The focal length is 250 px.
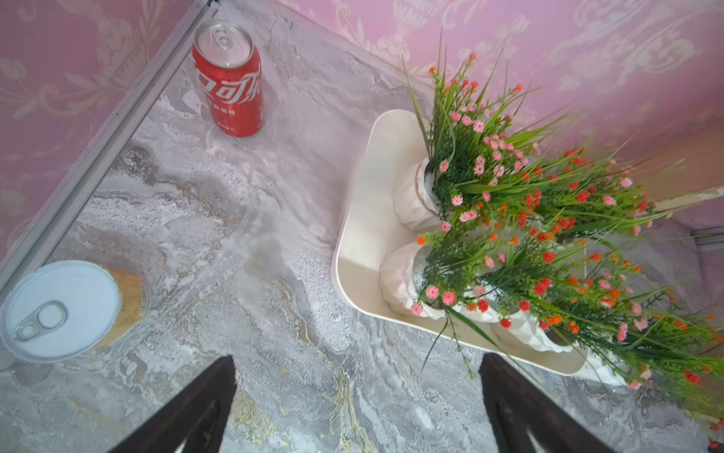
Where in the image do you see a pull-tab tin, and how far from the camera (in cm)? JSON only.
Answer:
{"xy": [66, 310], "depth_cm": 20.8}

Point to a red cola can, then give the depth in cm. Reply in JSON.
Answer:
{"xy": [231, 86], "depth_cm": 25.9}

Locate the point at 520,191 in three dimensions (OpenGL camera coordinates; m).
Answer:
(0.164, 0.030, -0.258)

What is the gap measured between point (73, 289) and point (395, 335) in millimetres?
330

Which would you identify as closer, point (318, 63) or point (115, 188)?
point (115, 188)

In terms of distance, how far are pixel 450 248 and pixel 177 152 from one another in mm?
348

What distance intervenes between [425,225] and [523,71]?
1.018 ft

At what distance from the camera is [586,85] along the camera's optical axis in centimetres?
41.3

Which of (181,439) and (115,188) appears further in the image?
(115,188)

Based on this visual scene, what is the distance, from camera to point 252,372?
0.29 meters

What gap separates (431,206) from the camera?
1.046ft

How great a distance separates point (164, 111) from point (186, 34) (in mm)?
146

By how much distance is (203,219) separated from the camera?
31.0cm

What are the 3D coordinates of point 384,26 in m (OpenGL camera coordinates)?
(0.043, 0.310, -0.429)

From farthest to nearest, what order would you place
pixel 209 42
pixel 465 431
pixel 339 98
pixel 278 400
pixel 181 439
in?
pixel 339 98 > pixel 465 431 > pixel 278 400 > pixel 209 42 > pixel 181 439

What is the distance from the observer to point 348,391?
1.017 ft

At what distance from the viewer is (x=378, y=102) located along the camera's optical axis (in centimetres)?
43.3

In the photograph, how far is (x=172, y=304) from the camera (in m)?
0.28

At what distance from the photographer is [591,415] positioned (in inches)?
15.89
